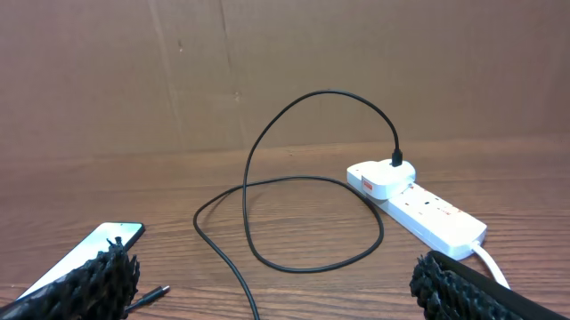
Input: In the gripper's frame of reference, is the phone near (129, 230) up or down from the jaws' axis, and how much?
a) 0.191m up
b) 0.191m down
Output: b
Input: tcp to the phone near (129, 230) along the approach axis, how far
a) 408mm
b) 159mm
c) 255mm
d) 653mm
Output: c
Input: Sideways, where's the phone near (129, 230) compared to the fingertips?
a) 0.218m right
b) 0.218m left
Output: b
